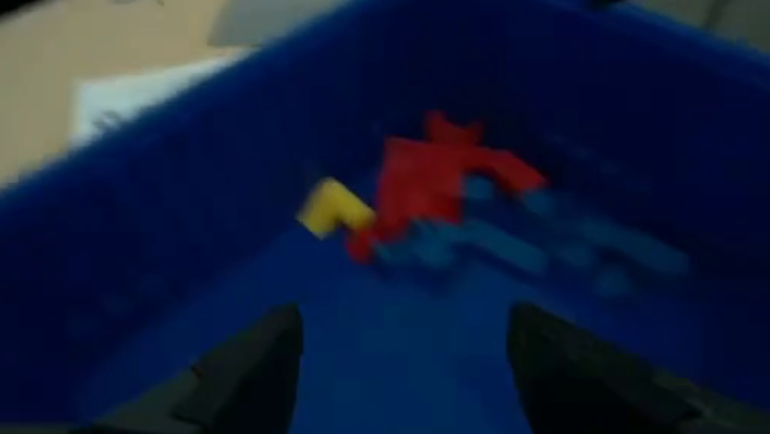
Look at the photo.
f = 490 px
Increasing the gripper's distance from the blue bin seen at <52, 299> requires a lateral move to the right.
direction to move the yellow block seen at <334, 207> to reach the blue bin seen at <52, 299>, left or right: left
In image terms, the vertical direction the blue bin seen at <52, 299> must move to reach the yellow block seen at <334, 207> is up.
